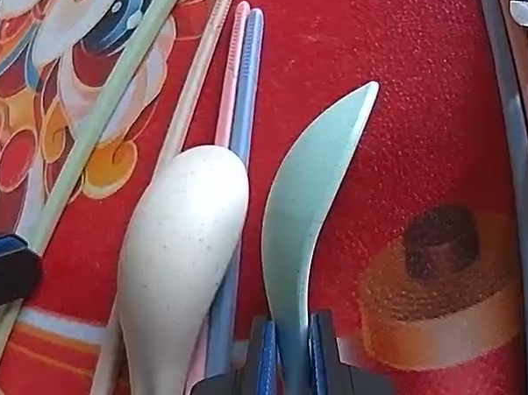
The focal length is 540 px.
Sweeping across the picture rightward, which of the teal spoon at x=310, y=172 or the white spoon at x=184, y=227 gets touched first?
the white spoon
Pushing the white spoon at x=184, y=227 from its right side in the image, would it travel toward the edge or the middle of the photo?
the edge
